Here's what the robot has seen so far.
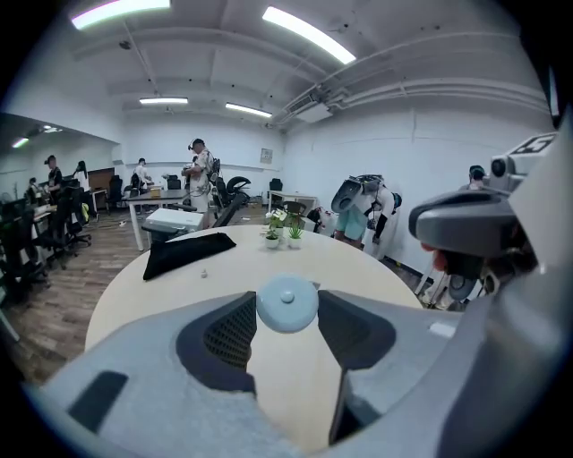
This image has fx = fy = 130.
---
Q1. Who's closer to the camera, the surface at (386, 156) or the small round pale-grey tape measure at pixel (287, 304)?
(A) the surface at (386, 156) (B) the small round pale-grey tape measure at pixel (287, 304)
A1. (B)

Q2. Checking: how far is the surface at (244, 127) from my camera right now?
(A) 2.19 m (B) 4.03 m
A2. (B)

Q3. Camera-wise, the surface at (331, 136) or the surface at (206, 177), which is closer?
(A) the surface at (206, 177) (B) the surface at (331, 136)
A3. (A)

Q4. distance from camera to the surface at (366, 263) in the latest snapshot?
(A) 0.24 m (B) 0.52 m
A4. (B)

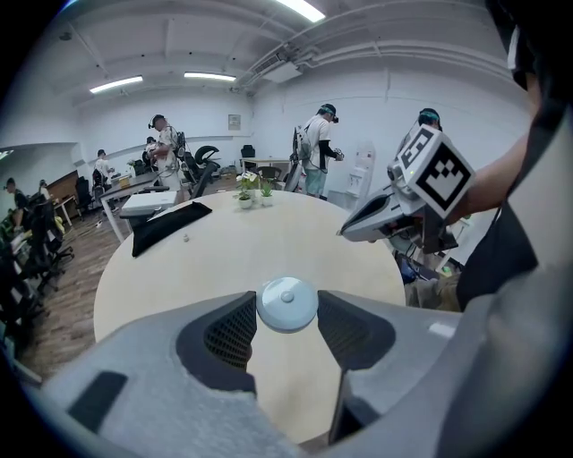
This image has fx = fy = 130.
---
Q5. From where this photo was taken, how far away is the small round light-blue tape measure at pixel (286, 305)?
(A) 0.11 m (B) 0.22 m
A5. (A)

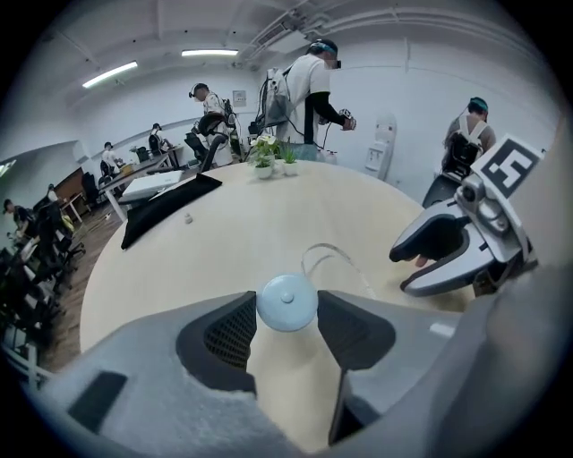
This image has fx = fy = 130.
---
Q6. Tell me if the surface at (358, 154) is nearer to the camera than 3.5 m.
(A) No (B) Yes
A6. (B)

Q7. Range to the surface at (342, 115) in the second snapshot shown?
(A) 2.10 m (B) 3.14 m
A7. (A)

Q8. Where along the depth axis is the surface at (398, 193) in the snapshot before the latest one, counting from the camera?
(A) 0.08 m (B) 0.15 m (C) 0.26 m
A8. (B)

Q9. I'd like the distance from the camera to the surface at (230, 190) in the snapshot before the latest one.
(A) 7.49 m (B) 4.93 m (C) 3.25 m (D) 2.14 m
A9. (C)

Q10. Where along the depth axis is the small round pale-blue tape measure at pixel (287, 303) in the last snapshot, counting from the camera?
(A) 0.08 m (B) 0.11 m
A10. (B)

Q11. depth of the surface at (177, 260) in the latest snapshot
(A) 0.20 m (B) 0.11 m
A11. (A)

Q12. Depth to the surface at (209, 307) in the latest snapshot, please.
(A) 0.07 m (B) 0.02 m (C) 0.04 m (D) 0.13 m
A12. (A)

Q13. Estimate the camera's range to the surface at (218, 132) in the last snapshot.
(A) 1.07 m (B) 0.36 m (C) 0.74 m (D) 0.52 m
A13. (C)

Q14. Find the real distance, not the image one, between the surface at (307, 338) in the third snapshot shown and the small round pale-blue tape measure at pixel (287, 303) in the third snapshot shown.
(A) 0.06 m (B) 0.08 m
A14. (A)

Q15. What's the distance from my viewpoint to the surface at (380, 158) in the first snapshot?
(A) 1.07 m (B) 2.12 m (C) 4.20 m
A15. (B)

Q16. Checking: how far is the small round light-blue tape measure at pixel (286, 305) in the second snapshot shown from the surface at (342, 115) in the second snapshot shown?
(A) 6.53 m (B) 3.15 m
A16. (B)

